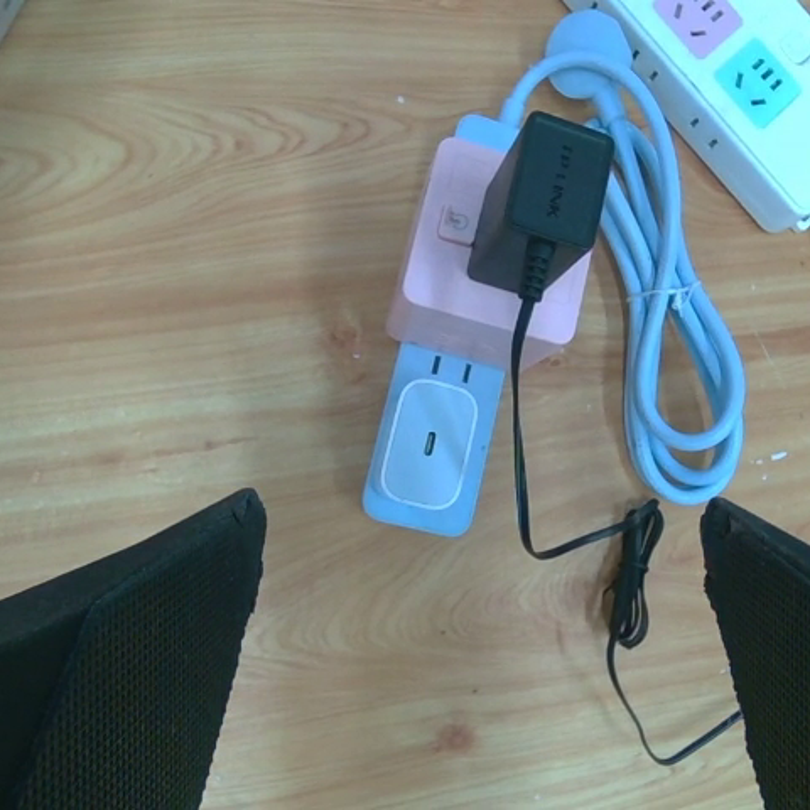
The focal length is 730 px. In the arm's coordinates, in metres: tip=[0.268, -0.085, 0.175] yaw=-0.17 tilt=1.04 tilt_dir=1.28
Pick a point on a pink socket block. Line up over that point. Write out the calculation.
Pink socket block: at (451, 313)
Going straight down, the gripper lands at: (421, 511)
Offset right in the image ~ 0.004 m
Offset up in the image ~ 0.063 m
Image right, in the arm's axes = (cos(yaw), sin(yaw)) = (cos(-0.17), sin(-0.17)) = (0.986, -0.169)
Image up, in the arm's axes = (-sin(yaw), cos(yaw)) = (0.169, 0.986)
Move = offset right * image right + offset up * image up = 0.004 * (0.986, -0.169) + 0.063 * (0.169, 0.986) = (0.015, 0.061) m
Target = tip + move = (0.268, -0.085) + (0.015, 0.061) = (0.283, -0.024) m
Distance to move = sqrt(0.015**2 + 0.061**2) = 0.063 m
Lined up before the move (within 0.02 m)? 0.063 >= 0.02, so no
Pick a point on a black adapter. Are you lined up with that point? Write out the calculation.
Black adapter: at (545, 193)
Going straight down, the gripper lands at: (421, 511)
Offset right in the image ~ 0.021 m
Offset up in the image ~ 0.083 m
Image right, in the arm's axes = (cos(yaw), sin(yaw)) = (cos(-0.17), sin(-0.17)) = (0.986, -0.169)
Image up, in the arm's axes = (-sin(yaw), cos(yaw)) = (0.169, 0.986)
Move = offset right * image right + offset up * image up = 0.021 * (0.986, -0.169) + 0.083 * (0.169, 0.986) = (0.035, 0.078) m
Target = tip + move = (0.268, -0.085) + (0.035, 0.078) = (0.303, -0.007) m
Distance to move = sqrt(0.035**2 + 0.078**2) = 0.085 m
Lined up (within 0.02 m)? 0.085 >= 0.02, so no
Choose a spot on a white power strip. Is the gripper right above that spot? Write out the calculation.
White power strip: at (775, 108)
Going straight down, the gripper lands at: (421, 511)
Offset right in the image ~ 0.162 m
Offset up in the image ~ 0.188 m
Image right, in the arm's axes = (cos(yaw), sin(yaw)) = (cos(-0.17), sin(-0.17)) = (0.986, -0.169)
Image up, in the arm's axes = (-sin(yaw), cos(yaw)) = (0.169, 0.986)
Move = offset right * image right + offset up * image up = 0.162 * (0.986, -0.169) + 0.188 * (0.169, 0.986) = (0.192, 0.158) m
Target = tip + move = (0.268, -0.085) + (0.192, 0.158) = (0.460, 0.073) m
Distance to move = sqrt(0.192**2 + 0.158**2) = 0.249 m
Lined up (within 0.02 m)? 0.249 >= 0.02, so no
